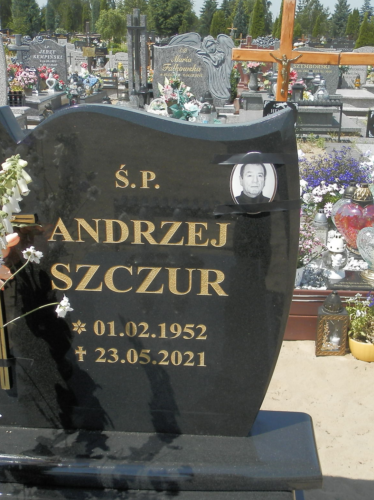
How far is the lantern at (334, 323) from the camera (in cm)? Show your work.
Endpoints: (333, 291), (331, 355)
Actual size ≈ 27.7 cm
Size in pixels = √((333 - 331)² + (355 - 291)²) = 64 px
Focal length ≈ 590 px
Depth = focal length × actual size / size in pixels = 590 × 27.7 / 64 = 255.4 cm
